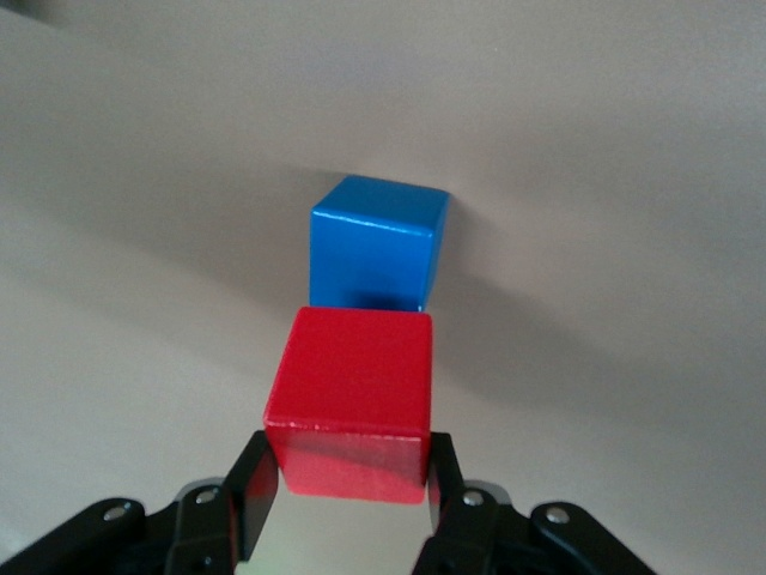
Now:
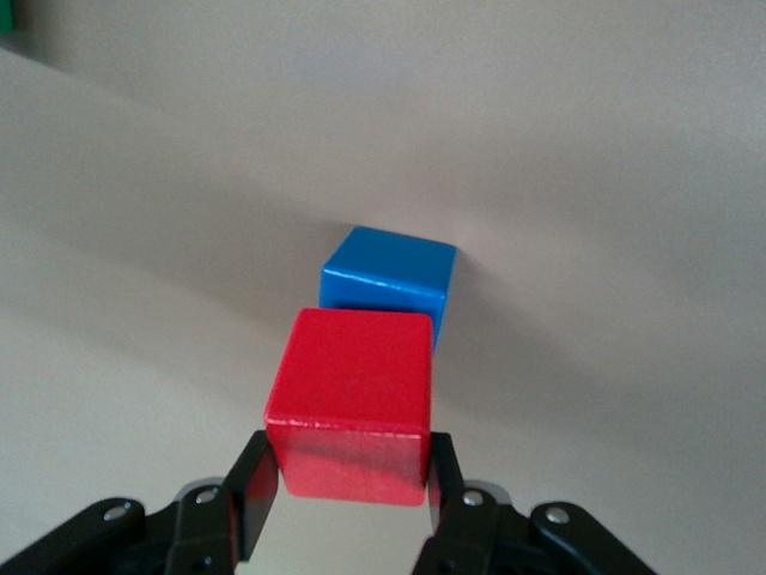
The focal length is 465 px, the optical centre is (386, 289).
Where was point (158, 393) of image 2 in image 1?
[162, 353]
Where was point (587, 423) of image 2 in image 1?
[584, 373]
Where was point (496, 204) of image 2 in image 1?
[488, 147]
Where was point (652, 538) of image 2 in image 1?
[651, 490]
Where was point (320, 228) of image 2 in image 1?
[313, 178]
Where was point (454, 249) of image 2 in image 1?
[446, 195]
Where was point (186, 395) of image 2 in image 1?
[189, 354]
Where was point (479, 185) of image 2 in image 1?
[470, 127]
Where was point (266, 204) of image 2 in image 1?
[259, 155]
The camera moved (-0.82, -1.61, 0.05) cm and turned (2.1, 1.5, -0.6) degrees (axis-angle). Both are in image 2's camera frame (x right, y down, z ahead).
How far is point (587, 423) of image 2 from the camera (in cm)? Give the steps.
In image 1: (584, 373)
Lens distortion: small
With the camera's turn undone = (584, 373) rotated by (-2.1, -1.5, 0.6) degrees = (570, 392)
Parallax in y = 392 − 423 = -31 px
Pixels from centre = 392 − 289 = 103 px
Depth = (focal length × move down − pixels from centre × move ahead) ÷ parallax = (465 × (-1.61) − 103 × 0.05) ÷ (-31) = (-748.65 − 5.15) ÷ (-31) = -753.8 ÷ (-31) = 24.3 cm
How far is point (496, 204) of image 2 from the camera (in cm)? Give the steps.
In image 1: (488, 147)
Lens distortion: small
With the camera's turn undone = (488, 147) rotated by (-2.1, -1.5, 0.6) degrees = (476, 167)
Parallax in y = 167 − 204 = -37 px
Pixels from centre = 167 − 289 = -122 px
Depth = (focal length × move down − pixels from centre × move ahead) ÷ parallax = (465 × (-1.61) − (-122) × 0.05) ÷ (-37) = (-748.65 − (-6.1)) ÷ (-37) = -742.55 ÷ (-37) = 20.1 cm
